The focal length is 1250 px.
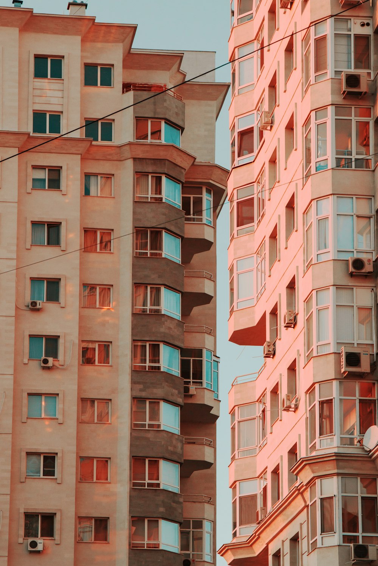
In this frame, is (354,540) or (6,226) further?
(6,226)

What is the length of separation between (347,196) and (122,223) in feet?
73.1

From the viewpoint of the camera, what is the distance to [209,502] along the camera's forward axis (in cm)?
6247

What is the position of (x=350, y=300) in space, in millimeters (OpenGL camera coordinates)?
(5151, -560, -39938)

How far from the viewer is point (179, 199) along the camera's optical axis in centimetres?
6316

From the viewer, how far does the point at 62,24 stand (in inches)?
2502

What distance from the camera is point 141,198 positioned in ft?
204

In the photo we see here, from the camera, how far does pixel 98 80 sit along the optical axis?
64.2 m

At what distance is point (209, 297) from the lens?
64.8 metres

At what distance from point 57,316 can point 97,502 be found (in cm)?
892

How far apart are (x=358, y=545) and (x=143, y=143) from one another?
99.4ft

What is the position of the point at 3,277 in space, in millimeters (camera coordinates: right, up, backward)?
(-8819, 278, -59469)

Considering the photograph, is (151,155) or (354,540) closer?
(354,540)

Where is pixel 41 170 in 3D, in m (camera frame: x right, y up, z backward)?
(-7.32, 5.56, -61.97)

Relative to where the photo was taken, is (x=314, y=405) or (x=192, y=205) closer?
(x=314, y=405)

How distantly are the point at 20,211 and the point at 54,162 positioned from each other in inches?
124

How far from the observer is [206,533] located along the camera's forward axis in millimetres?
61750

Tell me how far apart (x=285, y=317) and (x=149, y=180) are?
20.2 m

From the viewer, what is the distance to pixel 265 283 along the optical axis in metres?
48.6

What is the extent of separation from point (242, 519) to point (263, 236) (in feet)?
37.0

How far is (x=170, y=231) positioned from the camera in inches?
2424
